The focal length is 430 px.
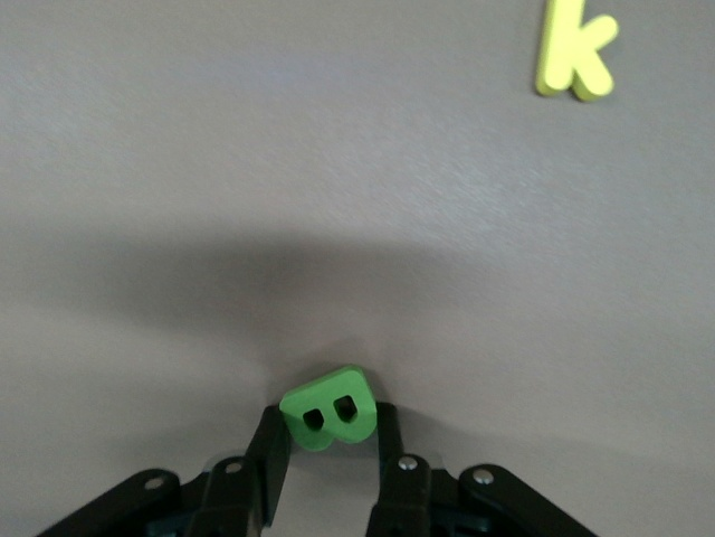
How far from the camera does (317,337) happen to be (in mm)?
151

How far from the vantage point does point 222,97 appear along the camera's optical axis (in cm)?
14.4

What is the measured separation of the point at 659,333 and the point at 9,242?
0.754ft

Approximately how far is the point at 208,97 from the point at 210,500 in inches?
4.77

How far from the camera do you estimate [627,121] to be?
0.477ft

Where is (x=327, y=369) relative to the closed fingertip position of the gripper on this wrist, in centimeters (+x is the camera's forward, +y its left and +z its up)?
(-1.2, 0.0, 2.5)

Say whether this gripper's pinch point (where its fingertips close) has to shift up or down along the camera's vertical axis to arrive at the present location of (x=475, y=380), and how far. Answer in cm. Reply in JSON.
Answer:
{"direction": "up", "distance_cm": 2.1}

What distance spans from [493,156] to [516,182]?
0.01 metres

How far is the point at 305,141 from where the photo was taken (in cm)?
14.6

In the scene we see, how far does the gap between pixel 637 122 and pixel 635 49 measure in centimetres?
2.4

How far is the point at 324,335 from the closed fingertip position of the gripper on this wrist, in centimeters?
3.9

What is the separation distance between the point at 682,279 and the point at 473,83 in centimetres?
10.0

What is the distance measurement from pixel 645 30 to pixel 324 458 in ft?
0.60

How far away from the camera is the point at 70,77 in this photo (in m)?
0.14

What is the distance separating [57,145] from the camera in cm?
14.6

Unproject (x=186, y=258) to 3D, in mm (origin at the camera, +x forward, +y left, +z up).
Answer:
(149, 60, 4)

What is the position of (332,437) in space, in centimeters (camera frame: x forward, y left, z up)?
(14.6, 0.9, -5.7)

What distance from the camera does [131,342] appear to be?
151 mm

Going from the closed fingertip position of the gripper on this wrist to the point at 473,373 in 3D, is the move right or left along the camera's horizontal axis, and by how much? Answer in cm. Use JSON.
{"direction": "right", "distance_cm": 5.1}

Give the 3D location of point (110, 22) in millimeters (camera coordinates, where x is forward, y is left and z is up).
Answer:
(142, 83, 82)

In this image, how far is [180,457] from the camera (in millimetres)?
155

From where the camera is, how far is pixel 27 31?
0.14m
